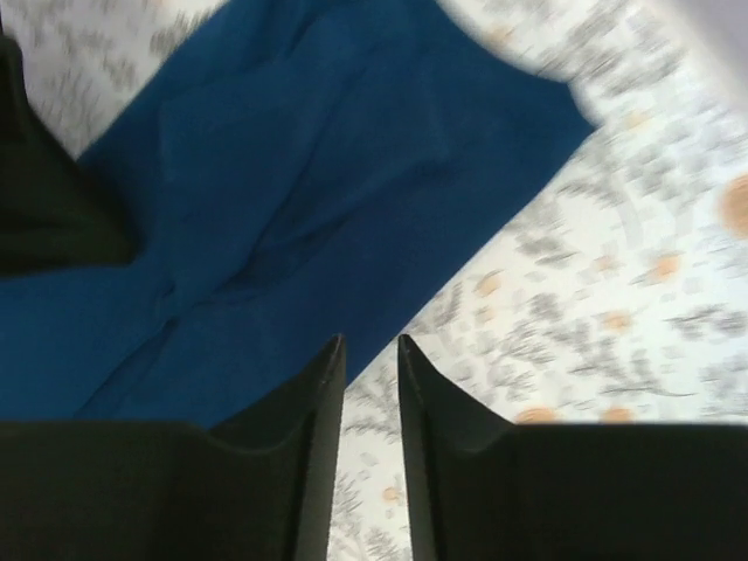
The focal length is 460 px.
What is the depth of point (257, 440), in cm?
6.9
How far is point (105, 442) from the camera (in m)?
0.03
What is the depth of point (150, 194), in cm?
26.1
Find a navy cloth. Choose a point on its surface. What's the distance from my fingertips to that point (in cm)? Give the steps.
Where the fingertips would meet: at (370, 344), depth: about 14.9 cm
Navy cloth: at (320, 157), depth: about 26.8 cm
Forward = object depth - fingertip depth = 26.8 - 14.9 = 11.9 cm
Right of the fingertips: about -3.0 cm
Down from the fingertips: about -9.4 cm
Total distance = sqrt(forward^2 + right^2 + down^2) = sqrt(11.9^2 + (-3.0)^2 + (-9.4)^2) = 15.5 cm
